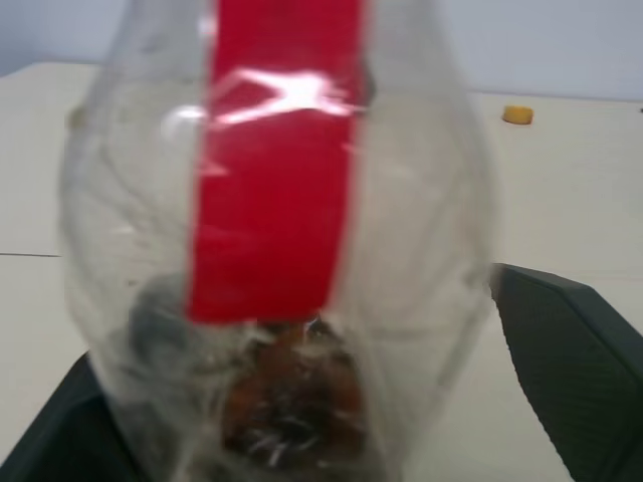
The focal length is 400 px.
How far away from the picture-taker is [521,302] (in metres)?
0.083

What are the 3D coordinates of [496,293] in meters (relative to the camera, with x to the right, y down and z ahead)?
(0.042, 0.012, 0.092)

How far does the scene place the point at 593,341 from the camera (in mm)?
64

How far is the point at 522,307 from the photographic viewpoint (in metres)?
0.082

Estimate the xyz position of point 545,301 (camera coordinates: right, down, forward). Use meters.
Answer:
(0.044, 0.011, 0.076)

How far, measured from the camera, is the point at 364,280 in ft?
0.514

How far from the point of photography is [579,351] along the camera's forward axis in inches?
2.64

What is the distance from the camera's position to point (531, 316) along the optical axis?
0.261 feet

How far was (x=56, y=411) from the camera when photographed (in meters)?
0.062

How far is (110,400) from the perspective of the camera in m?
0.064

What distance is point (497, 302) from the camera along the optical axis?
3.62 inches

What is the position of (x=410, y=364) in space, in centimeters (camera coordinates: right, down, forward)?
(3.2, 4.2, 13.8)

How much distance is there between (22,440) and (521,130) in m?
0.495
